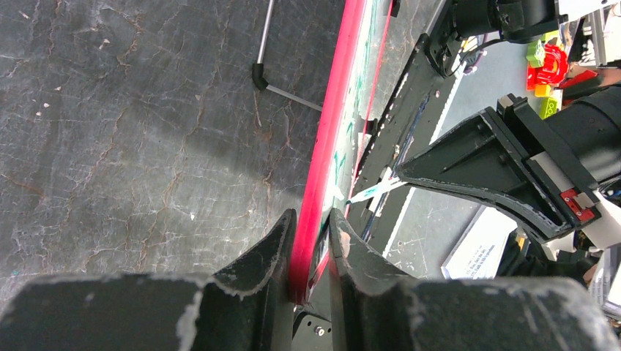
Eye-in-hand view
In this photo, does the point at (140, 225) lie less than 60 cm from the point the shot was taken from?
Yes

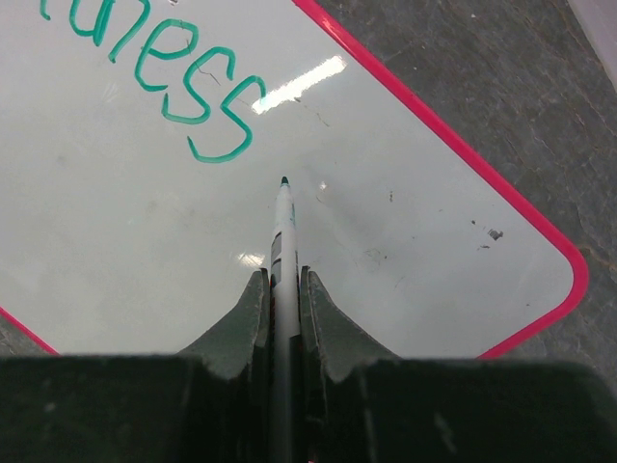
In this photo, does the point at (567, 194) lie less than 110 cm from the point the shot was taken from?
Yes

